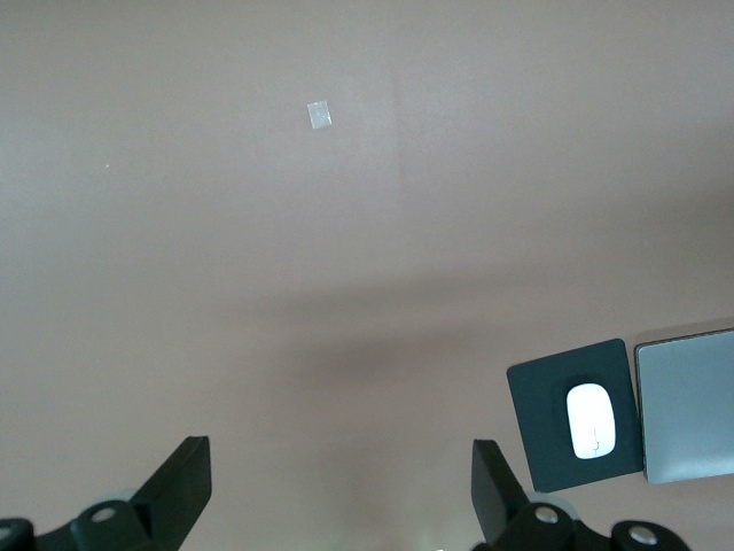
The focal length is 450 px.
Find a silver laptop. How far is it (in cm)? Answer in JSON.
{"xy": [684, 373], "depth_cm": 59.4}
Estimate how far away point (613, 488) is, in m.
0.638
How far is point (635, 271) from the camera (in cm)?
57.5
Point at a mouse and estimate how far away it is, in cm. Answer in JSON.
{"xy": [587, 401], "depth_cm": 59.6}
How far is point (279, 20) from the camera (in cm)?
52.4
